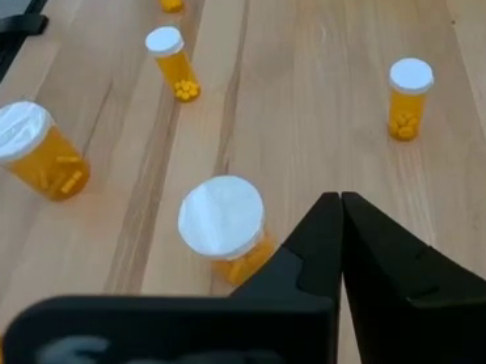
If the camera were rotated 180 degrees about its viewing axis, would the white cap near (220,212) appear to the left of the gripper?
no
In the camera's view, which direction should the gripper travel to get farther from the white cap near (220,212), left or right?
right
